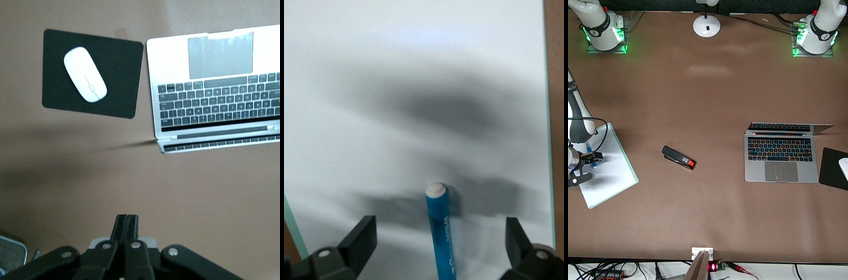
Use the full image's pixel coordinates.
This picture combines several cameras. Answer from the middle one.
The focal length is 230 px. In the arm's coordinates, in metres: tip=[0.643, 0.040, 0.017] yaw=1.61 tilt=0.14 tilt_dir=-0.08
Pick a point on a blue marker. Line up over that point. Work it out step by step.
Blue marker: pixel (440, 233)
Going straight down, the gripper lands at: (443, 219)
Gap right in the picture ≈ -0.003 m
Gap up in the picture ≈ -0.014 m
Picture right, in the arm's axes = (cos(yaw), sin(yaw)) = (cos(1.61), sin(1.61)) = (-0.039, 0.999)
Picture up, in the arm's axes = (-sin(yaw), cos(yaw)) = (-0.999, -0.039)
Move = gap right * picture right + gap up * picture up = -0.003 * (-0.039, 0.999) + (-0.014) * (-0.999, -0.039) = (0.014, -0.002) m
Target = tip + move = (0.643, 0.040) + (0.014, -0.002) = (0.657, 0.038) m
Length of the move = sqrt(0.014^2 + (-0.002)^2) = 0.014 m
Lined up before moving (within 0.02 m)? 0.014 < 0.02, so yes
